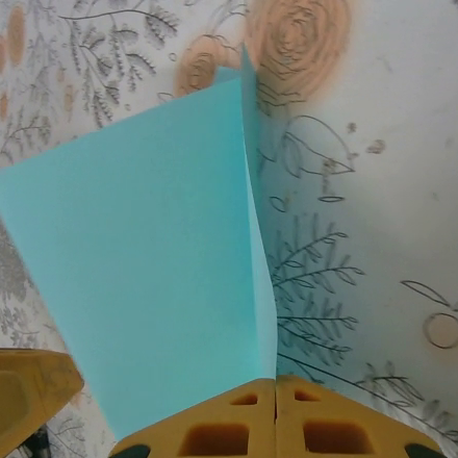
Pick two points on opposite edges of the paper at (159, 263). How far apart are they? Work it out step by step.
Physical size ~ 5.9 cm
Edge pixels: (49, 308), (257, 224)
Size in the image = sqrt((257 - 49)**2 + (308 - 224)**2) = 224 px
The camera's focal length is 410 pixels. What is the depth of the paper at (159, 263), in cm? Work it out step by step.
Depth = focal length * physical size / size in the image = 410 * 5.9 / 224 = 10.8 cm
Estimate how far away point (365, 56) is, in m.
0.10
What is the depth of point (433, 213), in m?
0.09
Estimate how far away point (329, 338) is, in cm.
11.2
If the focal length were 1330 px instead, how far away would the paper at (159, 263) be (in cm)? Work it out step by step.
Depth = focal length * physical size / size in the image = 1330 * 5.9 / 224 = 35.0 cm
